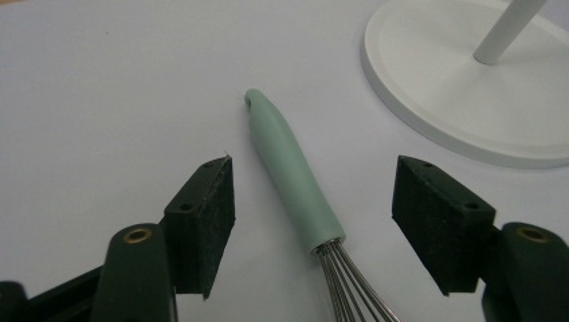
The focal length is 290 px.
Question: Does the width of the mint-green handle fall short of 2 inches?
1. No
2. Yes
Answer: 2. Yes

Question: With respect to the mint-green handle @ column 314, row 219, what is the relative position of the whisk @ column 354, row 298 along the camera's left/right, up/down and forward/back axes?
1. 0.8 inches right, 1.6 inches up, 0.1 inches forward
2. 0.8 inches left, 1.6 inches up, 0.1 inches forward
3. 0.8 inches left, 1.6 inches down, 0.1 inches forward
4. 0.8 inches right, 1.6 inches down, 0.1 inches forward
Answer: 4. 0.8 inches right, 1.6 inches down, 0.1 inches forward

